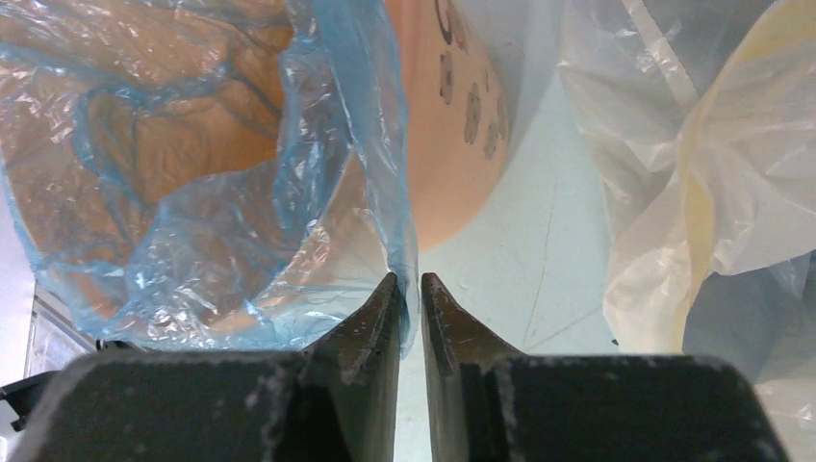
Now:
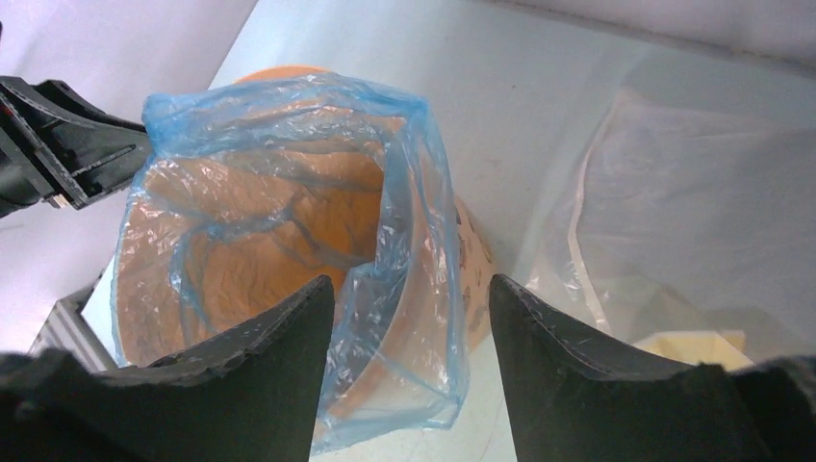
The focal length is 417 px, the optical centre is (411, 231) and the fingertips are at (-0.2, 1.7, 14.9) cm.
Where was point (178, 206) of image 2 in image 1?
[54, 58]
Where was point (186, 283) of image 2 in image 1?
[105, 161]
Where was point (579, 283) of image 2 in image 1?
[634, 27]
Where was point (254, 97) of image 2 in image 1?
out of view
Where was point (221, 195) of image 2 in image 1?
[113, 38]
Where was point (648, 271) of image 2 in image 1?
out of view
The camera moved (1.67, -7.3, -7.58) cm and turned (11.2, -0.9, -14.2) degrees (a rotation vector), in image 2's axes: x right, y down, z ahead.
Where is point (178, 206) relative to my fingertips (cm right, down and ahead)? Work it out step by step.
In image 1: (54, 58)
Lens distortion: small
Corrected for the turn = (54, 58) rotated by (-11.2, 0.9, 14.2) degrees = (130, 76)
Shift in y = 76 - 206 = -130 px
Pixels from centre = 76 - 231 = -155 px
Depth = (focal length · move down - pixels from centre · move ahead) / shift = (417 · (-7.3) - (-155) · (-7.58)) / (-130) = (-3044.1 - 1174.9) / (-130) = -4219 / (-130) = 32.5 cm
Right of the camera ≈ -18.4 cm
Down from the camera ≈ -1.9 cm
Offset = (right, down, depth) - fingertips = (-18.4, -1.9, 32.5) - (-0.2, 1.7, 14.9) = (-18.2, -3.6, 17.6) cm
Between the fingers? no
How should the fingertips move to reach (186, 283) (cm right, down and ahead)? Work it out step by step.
In image 1: (105, 161)
Lens distortion: small
Corrected for the turn = (105, 161) rotated by (-11.2, 0.9, 14.2) degrees = (139, 174)
Shift in y = 174 - 283 = -109 px
Pixels from centre = 174 - 231 = -57 px
Depth = (focal length · move down - pixels from centre · move ahead) / shift = (417 · (-7.3) - (-57) · (-7.58)) / (-109) = (-3044.1 - 432.06) / (-109) = -3476.16 / (-109) = 31.9 cm
Right of the camera ≈ -17.5 cm
Down from the camera ≈ 4.0 cm
Offset = (right, down, depth) - fingertips = (-17.5, 4.0, 31.9) - (-0.2, 1.7, 14.9) = (-17.3, 2.3, 17.0) cm
Between the fingers? no
